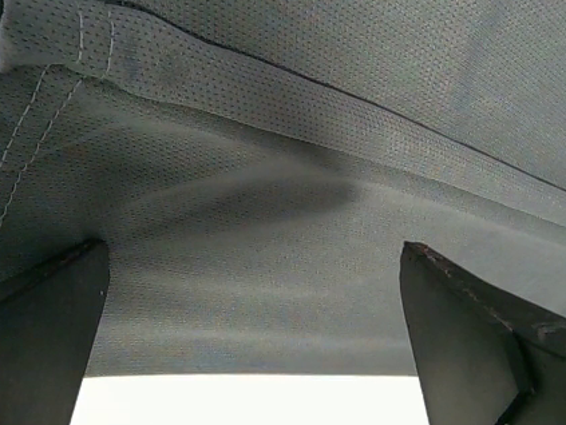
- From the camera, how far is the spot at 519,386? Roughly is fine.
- 8 centimeters from the camera.
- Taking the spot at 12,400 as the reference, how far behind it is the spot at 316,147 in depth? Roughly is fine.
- 5 centimeters farther.
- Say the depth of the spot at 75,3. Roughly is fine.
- The spot at 75,3 sits about 10 centimeters away.
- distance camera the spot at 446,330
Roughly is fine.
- I'd say 11 centimeters.
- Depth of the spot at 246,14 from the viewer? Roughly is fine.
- Approximately 11 centimeters.
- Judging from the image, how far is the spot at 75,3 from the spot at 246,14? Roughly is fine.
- Around 4 centimeters.
